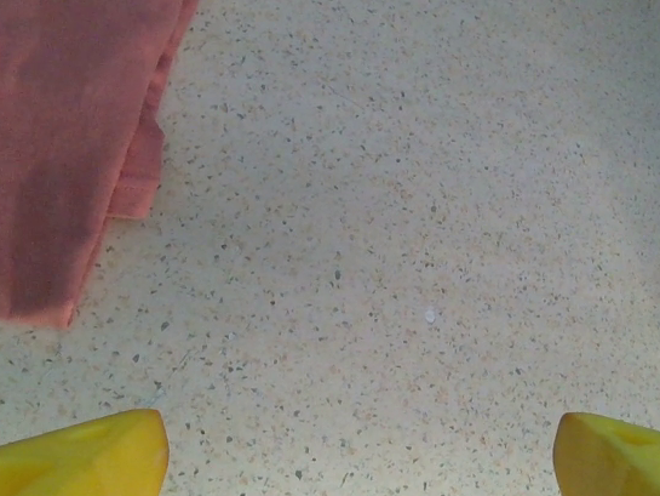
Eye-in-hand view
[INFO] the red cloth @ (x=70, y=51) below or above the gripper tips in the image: above
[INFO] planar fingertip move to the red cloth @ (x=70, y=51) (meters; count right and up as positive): [-0.130, 0.062]
